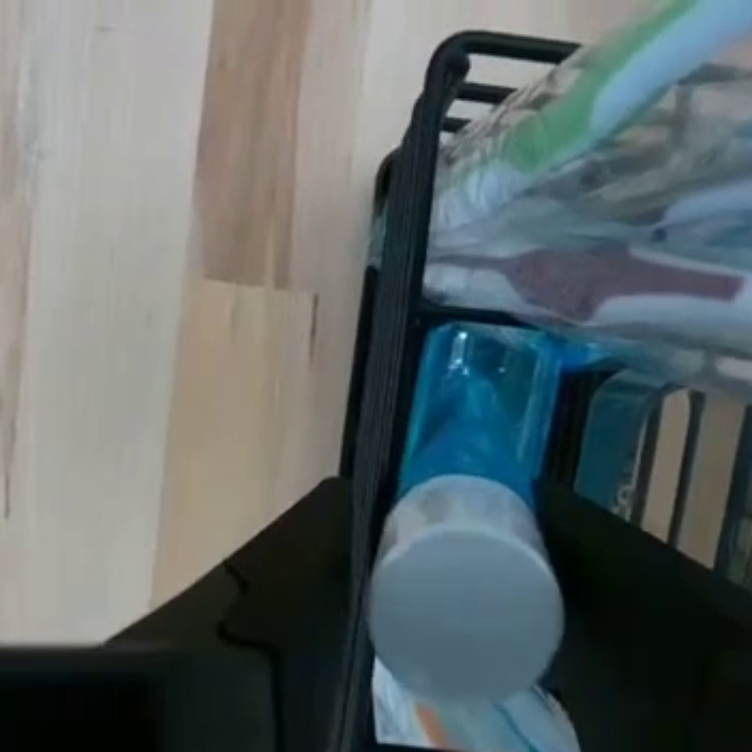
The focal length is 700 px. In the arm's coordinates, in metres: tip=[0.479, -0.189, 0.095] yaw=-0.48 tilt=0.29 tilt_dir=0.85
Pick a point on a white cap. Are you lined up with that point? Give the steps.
White cap: at (468, 611)
Going straight down, the gripper lands at: (443, 505)
Offset right in the picture ≈ -0.003 m
Offset up in the picture ≈ -0.004 m
Picture right, in the arm's axes = (cos(yaw), sin(yaw)) = (cos(-0.48), sin(-0.48)) = (0.887, -0.462)
Picture up, in the arm's axes = (-sin(yaw), cos(yaw)) = (0.462, 0.887)
Move = offset right * picture right + offset up * picture up = -0.003 * (0.887, -0.462) + (-0.004) * (0.462, 0.887) = (-0.005, -0.002) m
New position = tip + move = (0.479, -0.189) + (-0.005, -0.002) = (0.474, -0.191) m
Length of the move = sqrt((-0.005)^2 + (-0.002)^2) = 0.005 m
Lined up (within 0.02 m)? 0.005 < 0.02, so yes
